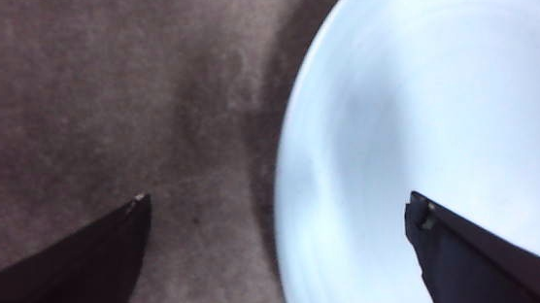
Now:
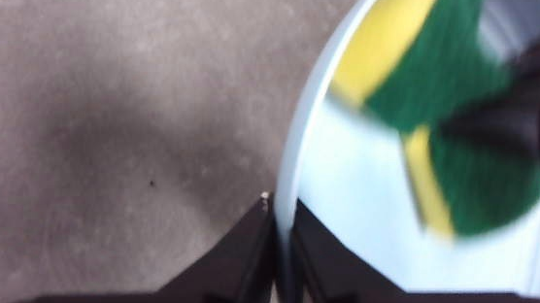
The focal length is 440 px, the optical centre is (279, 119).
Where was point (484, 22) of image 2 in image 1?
out of view
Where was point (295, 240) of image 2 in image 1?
on the gripper
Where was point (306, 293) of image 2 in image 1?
on the gripper
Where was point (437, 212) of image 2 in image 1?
out of view
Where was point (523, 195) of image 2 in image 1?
out of view
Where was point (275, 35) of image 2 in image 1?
out of view
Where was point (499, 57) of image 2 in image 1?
out of view
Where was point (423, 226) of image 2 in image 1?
out of view
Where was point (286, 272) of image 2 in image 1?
on the gripper
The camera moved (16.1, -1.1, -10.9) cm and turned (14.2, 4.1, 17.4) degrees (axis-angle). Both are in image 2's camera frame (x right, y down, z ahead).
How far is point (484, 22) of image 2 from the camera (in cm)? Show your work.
Match in image 1: out of view, so can't triangulate
Depth by eye ≈ 20.7 cm
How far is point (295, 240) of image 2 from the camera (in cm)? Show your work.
Match in image 1: it moves with the camera, so can't triangulate
Depth by eye ≈ 10.1 cm
